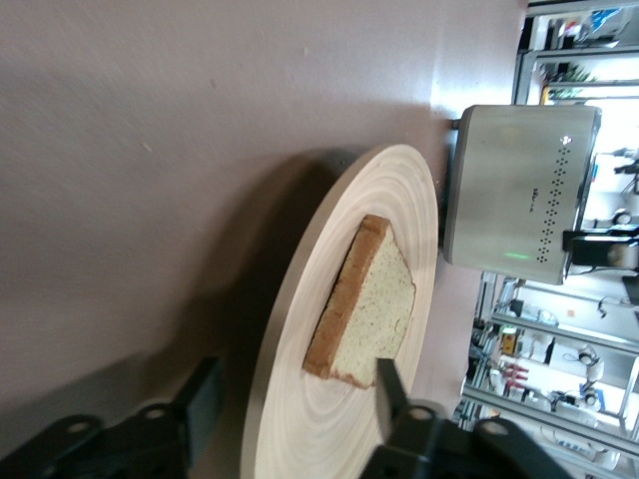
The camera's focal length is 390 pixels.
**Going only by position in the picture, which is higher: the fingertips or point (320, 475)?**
The fingertips.

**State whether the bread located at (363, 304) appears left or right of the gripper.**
Right.

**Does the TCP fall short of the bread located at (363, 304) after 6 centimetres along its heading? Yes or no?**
Yes.

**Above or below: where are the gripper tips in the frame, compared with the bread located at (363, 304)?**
Below.

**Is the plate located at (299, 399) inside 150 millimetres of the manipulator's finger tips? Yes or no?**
Yes.

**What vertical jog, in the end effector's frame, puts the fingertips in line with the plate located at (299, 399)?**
3.8 centimetres down.

